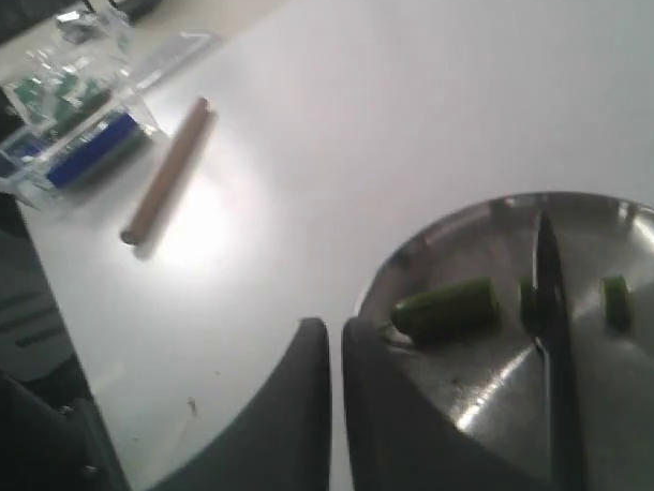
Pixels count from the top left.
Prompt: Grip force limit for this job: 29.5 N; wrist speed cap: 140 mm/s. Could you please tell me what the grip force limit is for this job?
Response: The grip force limit for this job is 29.5 N.

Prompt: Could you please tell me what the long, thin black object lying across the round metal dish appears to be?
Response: It appears to be a black knife.

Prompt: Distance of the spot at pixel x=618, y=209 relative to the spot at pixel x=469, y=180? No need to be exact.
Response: From the spot at pixel x=469, y=180 to the spot at pixel x=618, y=209 it is 15cm.

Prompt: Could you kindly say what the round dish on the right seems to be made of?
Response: It seems to be made of metal.

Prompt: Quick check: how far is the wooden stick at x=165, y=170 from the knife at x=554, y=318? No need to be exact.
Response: Taking depth into account, the wooden stick at x=165, y=170 and the knife at x=554, y=318 are 54cm apart.

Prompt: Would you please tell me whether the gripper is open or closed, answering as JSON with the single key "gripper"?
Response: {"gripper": "closed"}

